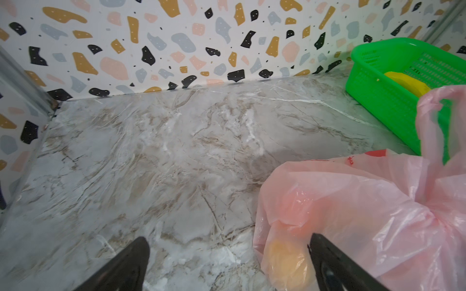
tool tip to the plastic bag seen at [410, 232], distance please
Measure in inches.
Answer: About 7 in.
